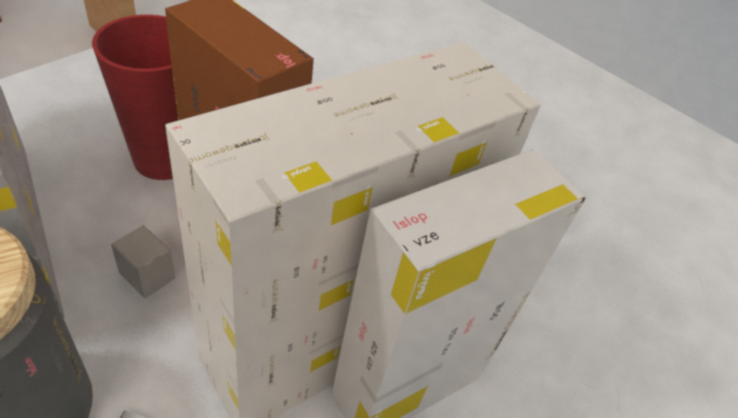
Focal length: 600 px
For the log: distance between the block located at 144,261 and the point at 347,164?
209mm
How much distance lies between the cup located at 140,88 and the box located at 446,283, point to point?
267mm
Camera-wise, the block located at 144,261 or the box located at 446,283, which is closer?
the box
Please tell me the depth of the cup located at 140,88 as seen from the camera.
405mm
Please estimate how far the point at 53,414 lies from the point at 0,212.
107mm
From this vantage point, how far off is the point at 0,212?
309mm
